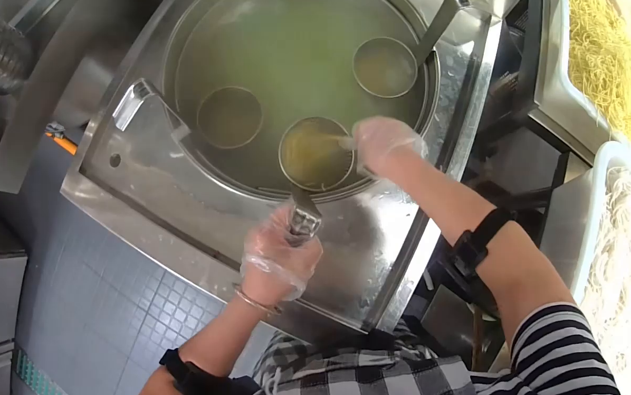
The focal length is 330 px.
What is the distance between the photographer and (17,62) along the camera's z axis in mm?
418

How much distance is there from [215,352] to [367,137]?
0.316 meters

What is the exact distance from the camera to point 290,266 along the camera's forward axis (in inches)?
12.39

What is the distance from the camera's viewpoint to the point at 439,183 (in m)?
0.343

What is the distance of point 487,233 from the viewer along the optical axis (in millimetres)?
293

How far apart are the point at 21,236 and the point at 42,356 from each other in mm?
612

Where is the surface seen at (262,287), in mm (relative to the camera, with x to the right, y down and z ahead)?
(-52, 90, 315)

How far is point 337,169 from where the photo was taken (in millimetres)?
588

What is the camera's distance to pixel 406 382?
22.9cm

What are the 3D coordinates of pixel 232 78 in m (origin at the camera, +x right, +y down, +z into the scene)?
(-0.167, -0.240, 0.610)

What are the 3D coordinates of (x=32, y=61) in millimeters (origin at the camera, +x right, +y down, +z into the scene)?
(-627, -295, 466)

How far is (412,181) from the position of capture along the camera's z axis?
367 millimetres

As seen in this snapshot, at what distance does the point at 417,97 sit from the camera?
570 millimetres

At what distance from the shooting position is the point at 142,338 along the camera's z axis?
1172 mm
